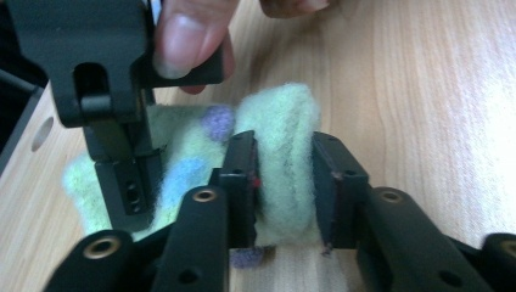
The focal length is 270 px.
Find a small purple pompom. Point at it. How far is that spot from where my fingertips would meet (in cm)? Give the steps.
Where the fingertips would meet: at (280, 163), depth ≈ 11.4 cm
Small purple pompom: at (217, 121), depth ≈ 10.5 cm
Ahead = object depth - fingertip depth = 10.5 - 11.4 = -0.9 cm
Right of the fingertips ≈ -2.6 cm
Down from the fingertips ≈ -1.7 cm
Total distance = sqrt(ahead^2 + right^2 + down^2) = sqrt((-0.9)^2 + (-2.6)^2 + (-1.7)^2) = 3.2 cm
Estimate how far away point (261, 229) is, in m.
0.089
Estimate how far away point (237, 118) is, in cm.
10.9
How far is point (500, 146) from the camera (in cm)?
8.4
